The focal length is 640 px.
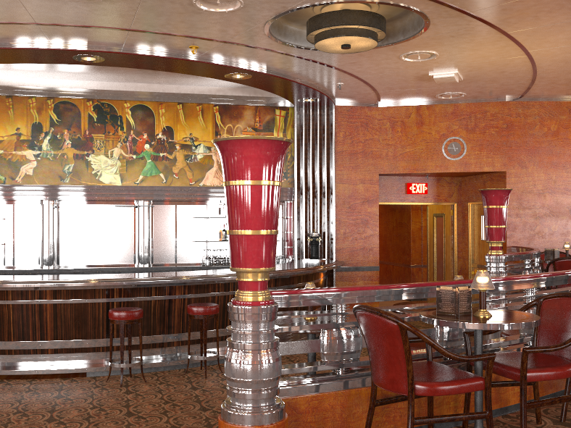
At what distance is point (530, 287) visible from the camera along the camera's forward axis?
174 inches

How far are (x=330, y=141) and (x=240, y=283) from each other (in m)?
7.63

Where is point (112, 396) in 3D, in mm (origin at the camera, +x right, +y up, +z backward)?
(-1635, -1727, -6032)

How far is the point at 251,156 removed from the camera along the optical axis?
9.55ft

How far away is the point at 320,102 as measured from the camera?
399 inches

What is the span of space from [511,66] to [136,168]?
5571mm

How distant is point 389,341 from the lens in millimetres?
3153

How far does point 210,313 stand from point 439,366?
3.69m

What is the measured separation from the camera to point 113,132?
9863 millimetres

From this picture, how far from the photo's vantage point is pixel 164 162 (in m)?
10.0

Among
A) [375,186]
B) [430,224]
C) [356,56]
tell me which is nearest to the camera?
[356,56]

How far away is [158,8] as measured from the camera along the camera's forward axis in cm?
587

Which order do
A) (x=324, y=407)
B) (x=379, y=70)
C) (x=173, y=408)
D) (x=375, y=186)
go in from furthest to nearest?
(x=375, y=186), (x=379, y=70), (x=173, y=408), (x=324, y=407)

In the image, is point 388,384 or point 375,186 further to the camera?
point 375,186

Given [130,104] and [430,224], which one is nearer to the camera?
[130,104]

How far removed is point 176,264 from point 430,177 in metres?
4.68

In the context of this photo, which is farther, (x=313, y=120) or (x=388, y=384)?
(x=313, y=120)

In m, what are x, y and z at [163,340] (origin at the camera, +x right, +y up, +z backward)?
(-1.38, -1.43, -7.24)

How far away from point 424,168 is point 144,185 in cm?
449

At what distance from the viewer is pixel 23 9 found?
5.88 m

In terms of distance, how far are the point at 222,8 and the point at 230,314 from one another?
12.5 ft

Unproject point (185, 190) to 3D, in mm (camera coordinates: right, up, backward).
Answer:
(-1569, 364, -10091)

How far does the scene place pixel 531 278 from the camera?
4417 mm
